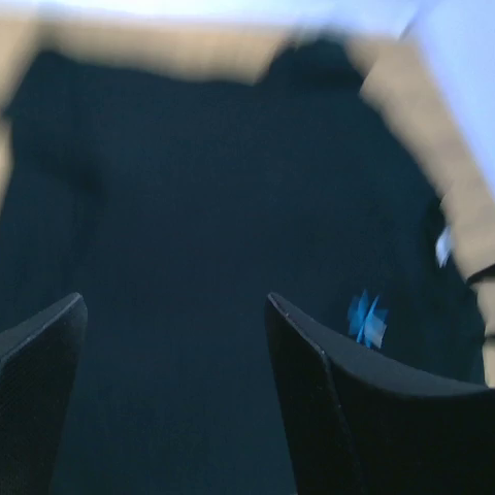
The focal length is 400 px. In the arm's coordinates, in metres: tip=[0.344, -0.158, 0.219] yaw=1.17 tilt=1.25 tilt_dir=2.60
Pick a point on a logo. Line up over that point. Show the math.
Logo: pixel (364, 319)
Going straight down, the gripper lands at: (81, 352)
Error right in the picture ≈ 0.324 m
Error up in the picture ≈ 0.047 m
Picture right, in the arm's axes = (cos(yaw), sin(yaw)) = (cos(1.17), sin(1.17)) = (0.390, 0.921)
Picture up, in the arm's axes = (-sin(yaw), cos(yaw)) = (-0.921, 0.390)
Move = error right × picture right + error up × picture up = 0.324 × (0.390, 0.921) + 0.047 × (-0.921, 0.390) = (0.083, 0.317) m
Goal = tip + move = (0.344, -0.158) + (0.083, 0.317) = (0.427, 0.159) m
Length of the move = √(0.083² + 0.317²) = 0.328 m
Already lined up (within 0.02 m)? 0.328 ≥ 0.02, so no
